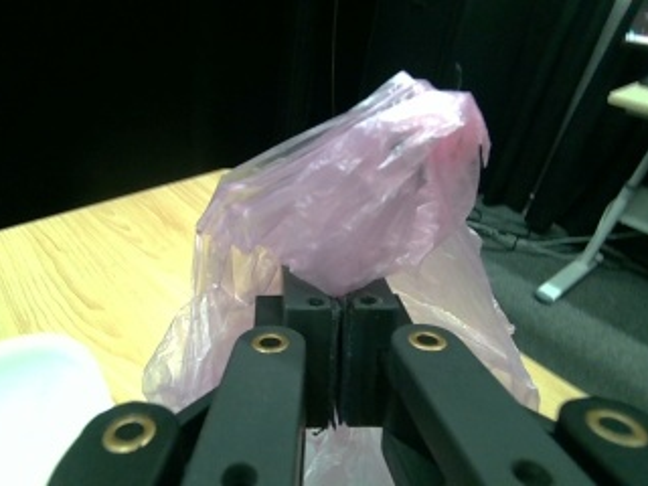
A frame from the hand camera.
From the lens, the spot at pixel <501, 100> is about 2.07 m away.
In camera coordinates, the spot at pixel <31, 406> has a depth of 0.26 m.
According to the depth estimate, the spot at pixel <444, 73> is 1.59 m from the camera.
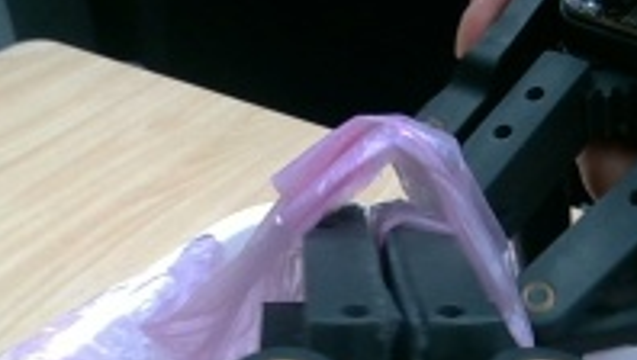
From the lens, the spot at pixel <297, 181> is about 0.11 m away.
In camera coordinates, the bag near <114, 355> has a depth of 0.12 m.
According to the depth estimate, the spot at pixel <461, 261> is 0.09 m from the camera.
